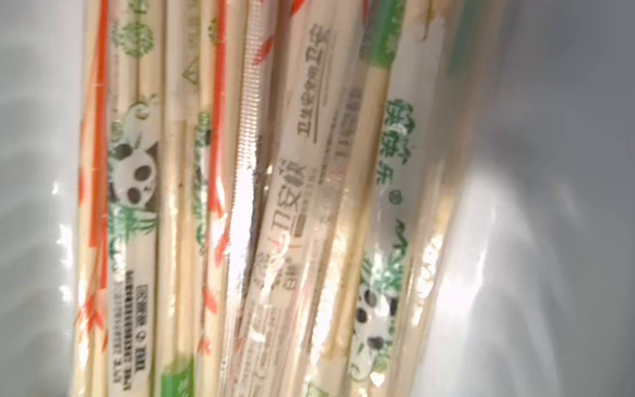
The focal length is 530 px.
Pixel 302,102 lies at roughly 12.3 cm from the camera.
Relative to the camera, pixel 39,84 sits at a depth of 14.6 cm.
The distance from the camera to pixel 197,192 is 13.6 cm.
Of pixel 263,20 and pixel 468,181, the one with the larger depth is pixel 468,181.
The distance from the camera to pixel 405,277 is 13.7 cm.
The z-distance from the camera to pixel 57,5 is 14.1 cm.
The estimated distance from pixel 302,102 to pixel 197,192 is 3.6 cm.
